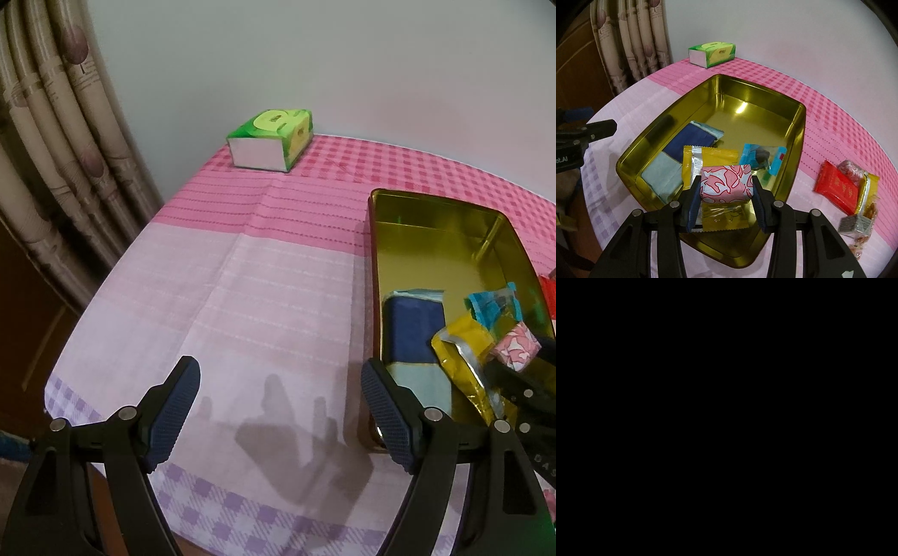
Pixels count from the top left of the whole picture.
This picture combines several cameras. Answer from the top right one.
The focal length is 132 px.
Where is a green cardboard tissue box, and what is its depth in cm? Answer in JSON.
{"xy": [713, 53], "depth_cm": 31.7}
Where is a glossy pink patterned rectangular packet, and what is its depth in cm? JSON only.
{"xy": [726, 183], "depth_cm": 10.2}
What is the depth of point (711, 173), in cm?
10.8
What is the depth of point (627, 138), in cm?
19.3
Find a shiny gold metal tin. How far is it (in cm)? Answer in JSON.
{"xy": [761, 96], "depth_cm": 21.5}
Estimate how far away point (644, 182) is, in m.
0.141
